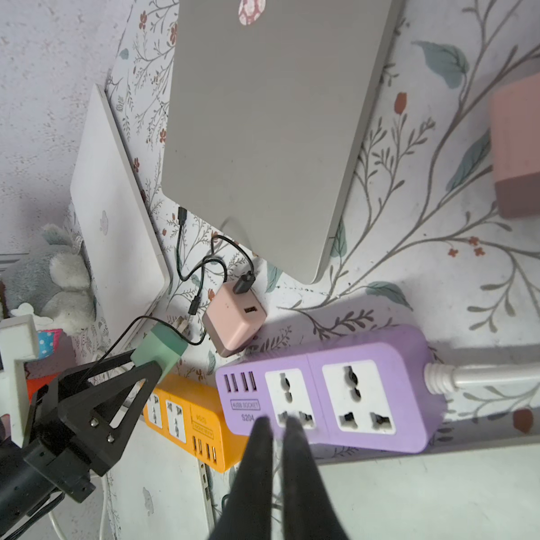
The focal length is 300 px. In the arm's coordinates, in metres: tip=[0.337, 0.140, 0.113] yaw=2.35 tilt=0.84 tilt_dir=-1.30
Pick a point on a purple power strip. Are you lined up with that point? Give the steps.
Purple power strip: at (362, 347)
Spot straight below the gripper: (382, 367)
Offset right in the image ≈ -0.011 m
Offset up in the image ≈ 0.006 m
Image right, in the arm's axes = (cos(yaw), sin(yaw)) = (cos(2.35), sin(2.35)) = (-0.703, 0.711)
Image up, in the arm's axes = (-sin(yaw), cos(yaw)) = (-0.711, -0.703)
Move = offset right × image right + offset up × image up = -0.011 × (-0.703, 0.711) + 0.006 × (-0.711, -0.703) = (0.003, -0.012) m
New position = tip + move = (0.337, 0.140) + (0.003, -0.012) = (0.340, 0.128) m
Distance to move = √(0.003² + (-0.012)²) = 0.012 m
Lined up (within 0.02 m)? 0.012 < 0.02, so yes
